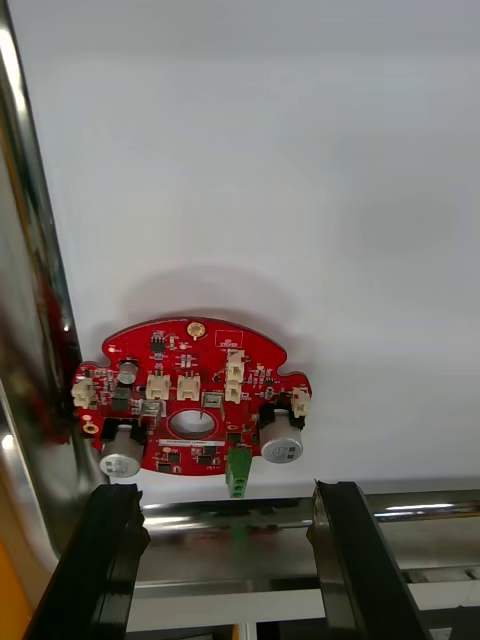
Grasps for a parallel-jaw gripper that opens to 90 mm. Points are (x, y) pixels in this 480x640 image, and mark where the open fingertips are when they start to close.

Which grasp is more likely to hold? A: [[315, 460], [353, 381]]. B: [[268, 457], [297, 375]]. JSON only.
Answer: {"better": "B", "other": "misses"}

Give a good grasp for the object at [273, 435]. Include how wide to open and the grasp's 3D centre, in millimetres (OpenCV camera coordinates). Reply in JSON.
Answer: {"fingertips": [[226, 403], [329, 439]], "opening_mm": 48, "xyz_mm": [20, 44, 156]}

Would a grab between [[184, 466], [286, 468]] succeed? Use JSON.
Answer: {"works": true}

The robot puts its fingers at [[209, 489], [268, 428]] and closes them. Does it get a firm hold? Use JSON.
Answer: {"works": false, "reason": "blocked"}

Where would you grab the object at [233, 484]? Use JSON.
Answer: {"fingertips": [[201, 463], [270, 467]]}

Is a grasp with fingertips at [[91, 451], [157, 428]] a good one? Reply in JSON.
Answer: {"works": true}

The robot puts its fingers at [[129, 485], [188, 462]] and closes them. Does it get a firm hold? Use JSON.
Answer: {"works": false, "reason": "misses"}

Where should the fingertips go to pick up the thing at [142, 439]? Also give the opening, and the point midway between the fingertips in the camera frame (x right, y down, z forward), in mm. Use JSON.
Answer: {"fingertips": [[78, 440], [172, 437]], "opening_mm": 38, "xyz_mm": [-42, 52, 158]}

